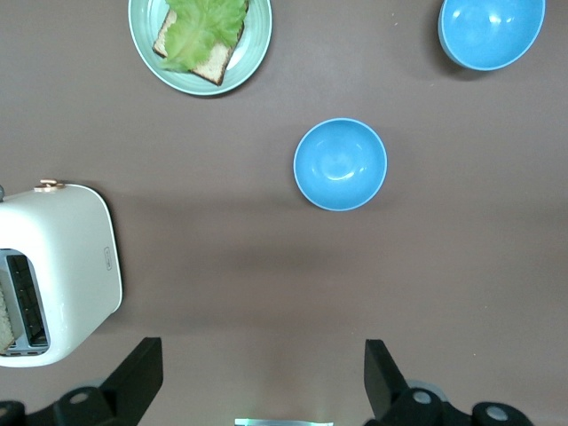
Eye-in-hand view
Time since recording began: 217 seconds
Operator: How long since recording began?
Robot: 217 seconds
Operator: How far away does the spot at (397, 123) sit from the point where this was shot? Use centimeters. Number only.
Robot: 53.1
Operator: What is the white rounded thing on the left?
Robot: It is a toaster.
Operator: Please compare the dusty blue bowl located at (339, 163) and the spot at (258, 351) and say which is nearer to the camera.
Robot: dusty blue bowl located at (339, 163)
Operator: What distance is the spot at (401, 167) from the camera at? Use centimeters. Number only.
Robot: 54.7
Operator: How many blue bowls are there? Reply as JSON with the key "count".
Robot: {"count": 2}
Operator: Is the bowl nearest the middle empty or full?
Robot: Empty
